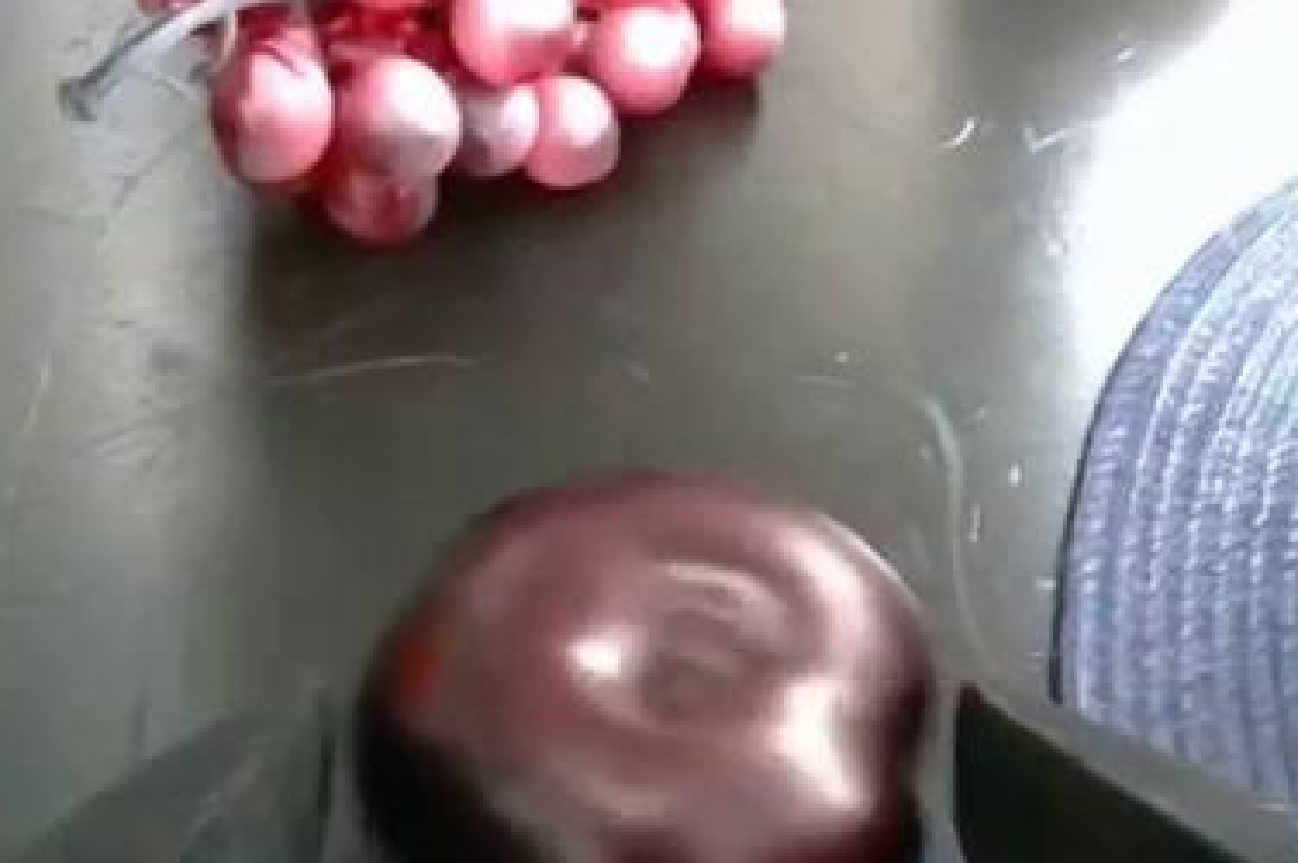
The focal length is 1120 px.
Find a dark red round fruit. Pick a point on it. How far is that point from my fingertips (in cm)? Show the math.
Where the fingertips would meet: at (667, 738), depth ≈ 10.9 cm
Dark red round fruit: at (640, 726), depth ≈ 9.5 cm
Ahead = object depth − fingertip depth = 9.5 − 10.9 = -1.4 cm
Right of the fingertips ≈ -0.4 cm
Down from the fingertips ≈ -0.3 cm
Straight-line distance = √(ahead² + right² + down²) = √((-1.4)² + (-0.4)² + (-0.3)²) = 1.5 cm
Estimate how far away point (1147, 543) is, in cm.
16.8
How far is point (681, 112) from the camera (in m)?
0.218
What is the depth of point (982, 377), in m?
0.186
